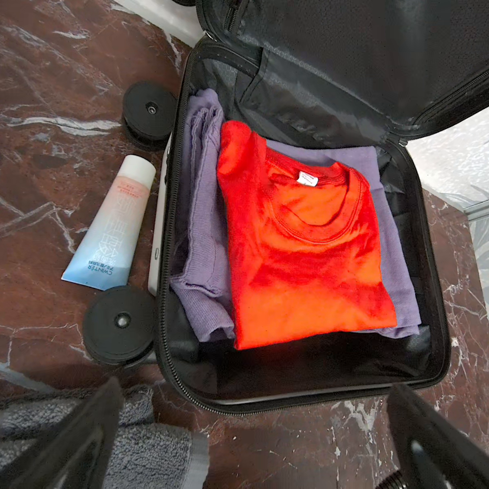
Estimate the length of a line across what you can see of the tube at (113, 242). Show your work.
True span: about 12.7 cm
Edges: (90, 286), (154, 167)
Span in pixels = sqrt((154 - 90)^2 + (286 - 167)^2) = 135 px
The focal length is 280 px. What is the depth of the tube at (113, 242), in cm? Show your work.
Distance = focal length * true span / span in pixels = 280 * 12.7 / 135 = 26.3 cm
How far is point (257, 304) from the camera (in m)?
0.252
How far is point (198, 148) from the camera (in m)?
0.256
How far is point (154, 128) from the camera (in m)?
0.293
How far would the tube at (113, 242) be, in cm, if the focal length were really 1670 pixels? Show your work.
Distance = focal length * true span / span in pixels = 1670 * 12.7 / 135 = 157.1 cm
